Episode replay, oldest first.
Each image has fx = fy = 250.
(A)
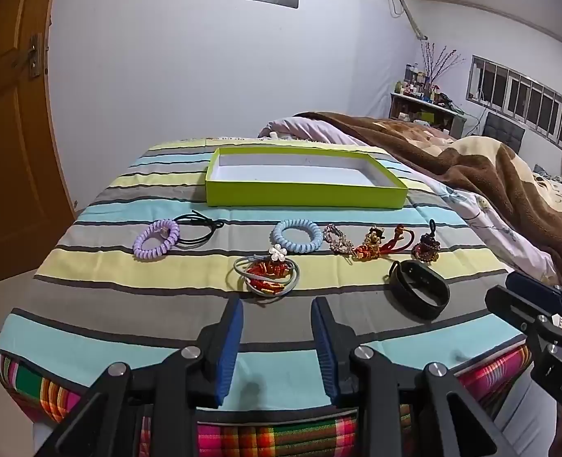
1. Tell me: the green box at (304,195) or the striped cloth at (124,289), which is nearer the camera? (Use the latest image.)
The striped cloth
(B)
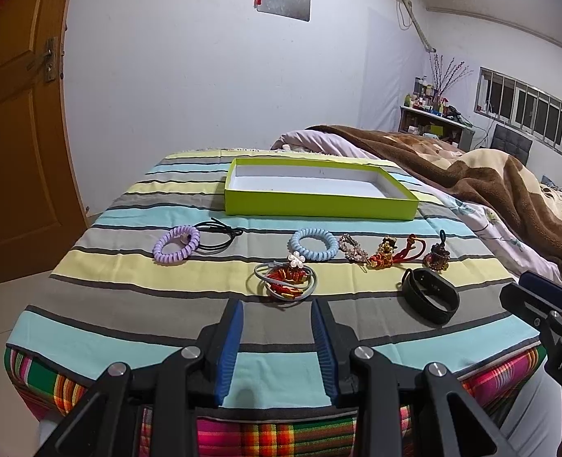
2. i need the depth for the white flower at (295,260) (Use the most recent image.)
229 millimeters
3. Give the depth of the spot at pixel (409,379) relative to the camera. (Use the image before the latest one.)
64 millimeters
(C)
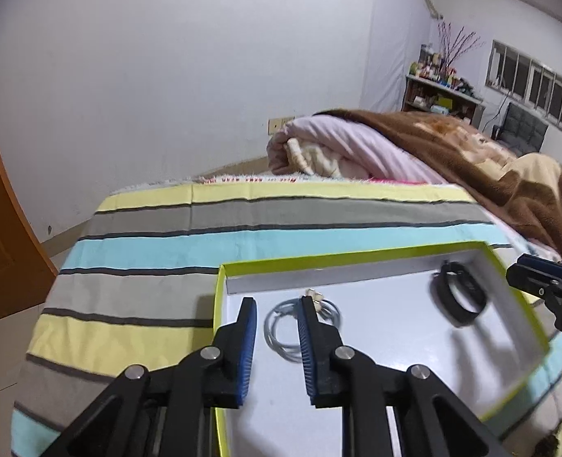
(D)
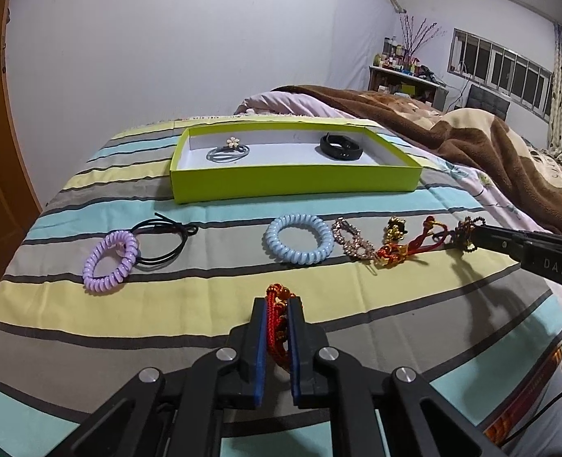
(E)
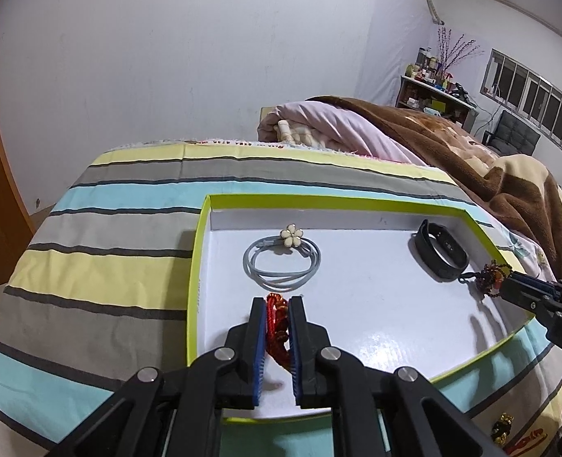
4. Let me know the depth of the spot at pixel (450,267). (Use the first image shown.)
245 millimeters
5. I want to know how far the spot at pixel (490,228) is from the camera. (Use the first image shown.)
460 millimeters
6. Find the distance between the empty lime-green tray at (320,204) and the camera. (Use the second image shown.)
320 millimeters
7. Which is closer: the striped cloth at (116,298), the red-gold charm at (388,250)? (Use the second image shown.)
The striped cloth
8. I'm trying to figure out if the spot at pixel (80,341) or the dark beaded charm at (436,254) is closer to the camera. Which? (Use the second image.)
The spot at pixel (80,341)
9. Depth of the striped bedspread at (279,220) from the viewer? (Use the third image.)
267 millimeters
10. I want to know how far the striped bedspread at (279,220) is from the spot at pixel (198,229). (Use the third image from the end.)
85 millimeters
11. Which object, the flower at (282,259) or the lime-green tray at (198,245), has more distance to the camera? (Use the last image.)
The flower
